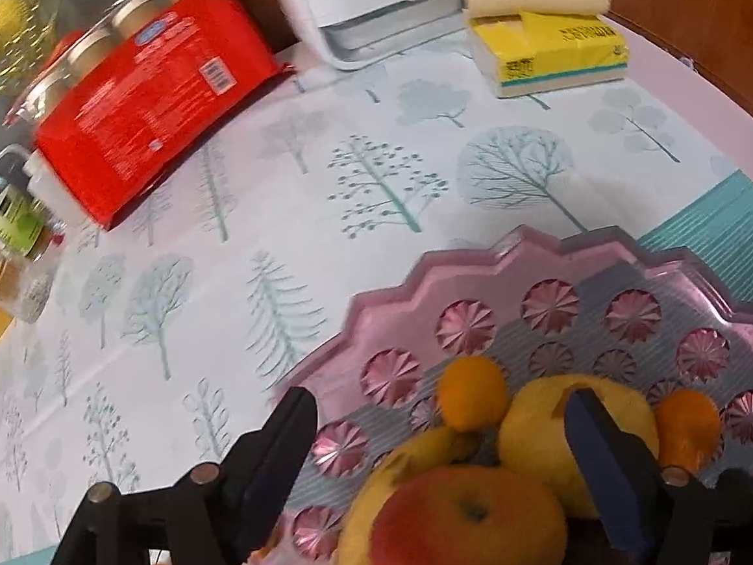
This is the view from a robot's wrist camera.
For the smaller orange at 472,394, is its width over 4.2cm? no
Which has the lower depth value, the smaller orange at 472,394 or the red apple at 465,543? the red apple
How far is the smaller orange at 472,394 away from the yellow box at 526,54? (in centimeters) 27.9cm
